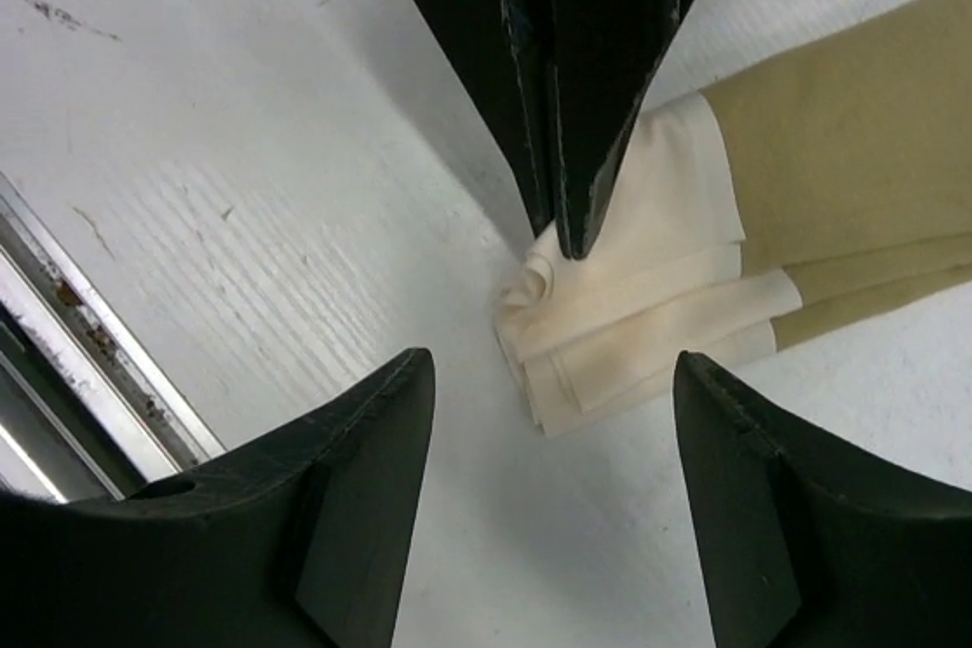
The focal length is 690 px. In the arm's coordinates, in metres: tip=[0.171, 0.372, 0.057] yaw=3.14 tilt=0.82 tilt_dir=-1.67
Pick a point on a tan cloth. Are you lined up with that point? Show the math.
Tan cloth: at (927, 147)
Spot straight below the gripper: (524, 321)
Offset right in the picture ≈ 0.129 m
Offset up in the picture ≈ 0.054 m
Picture right, in the arm's axes = (cos(yaw), sin(yaw)) = (cos(3.14), sin(3.14)) = (-1.000, 0.002)
Picture up, in the arm's axes = (-sin(yaw), cos(yaw)) = (-0.002, -1.000)
Move = offset right × picture right + offset up × picture up = 0.129 × (-1.000, 0.002) + 0.054 × (-0.002, -1.000) = (-0.129, -0.054) m
Goal = tip + move = (0.171, 0.372) + (-0.129, -0.054) = (0.042, 0.318) m
Length of the move = √((-0.129)² + (-0.054)²) = 0.140 m
Lined up (within 0.02 m)? 0.140 ≥ 0.02, so no
